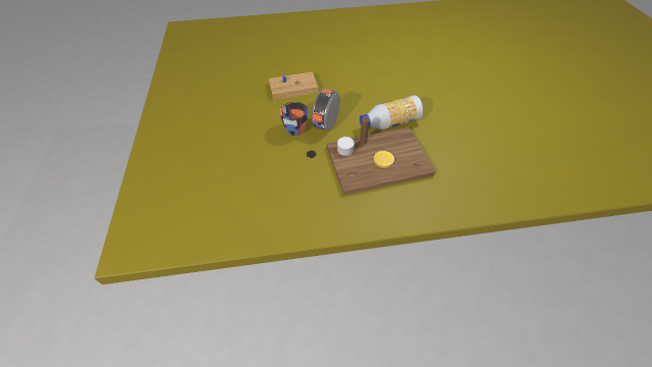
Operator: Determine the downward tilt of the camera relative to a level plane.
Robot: 52 degrees
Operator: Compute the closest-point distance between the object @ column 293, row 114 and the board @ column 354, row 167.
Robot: 6.2 cm
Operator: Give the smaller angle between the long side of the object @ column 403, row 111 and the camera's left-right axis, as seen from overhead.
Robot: 21 degrees
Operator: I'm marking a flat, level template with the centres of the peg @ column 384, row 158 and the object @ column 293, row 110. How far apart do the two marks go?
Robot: 21.2 cm
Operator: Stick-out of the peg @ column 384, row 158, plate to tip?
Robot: 0.6 cm
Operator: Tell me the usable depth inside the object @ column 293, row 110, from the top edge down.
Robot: 5.1 cm
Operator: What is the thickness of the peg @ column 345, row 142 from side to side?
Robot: 3.4 cm
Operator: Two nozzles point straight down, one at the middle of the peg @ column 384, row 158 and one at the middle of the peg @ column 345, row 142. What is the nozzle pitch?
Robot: 8.2 cm
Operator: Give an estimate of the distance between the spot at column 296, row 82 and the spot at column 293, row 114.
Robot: 13.5 cm
